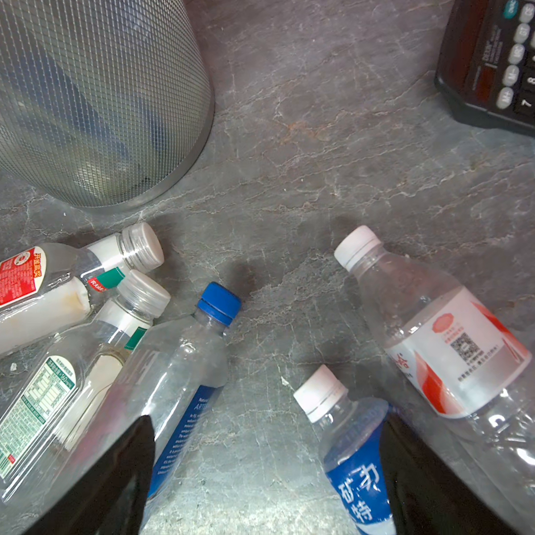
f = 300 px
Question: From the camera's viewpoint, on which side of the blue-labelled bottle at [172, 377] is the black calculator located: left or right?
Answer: Right

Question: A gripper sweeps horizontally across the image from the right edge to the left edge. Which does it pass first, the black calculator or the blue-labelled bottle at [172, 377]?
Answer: The black calculator

